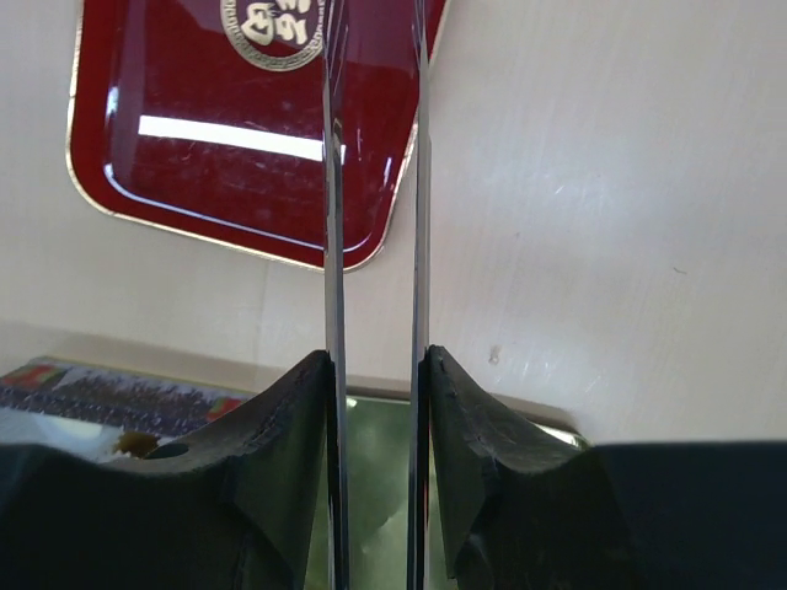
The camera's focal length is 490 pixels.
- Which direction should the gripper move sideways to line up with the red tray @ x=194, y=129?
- left
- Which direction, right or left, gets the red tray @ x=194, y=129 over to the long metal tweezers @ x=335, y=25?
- right
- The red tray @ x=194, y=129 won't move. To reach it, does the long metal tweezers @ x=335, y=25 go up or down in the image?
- down
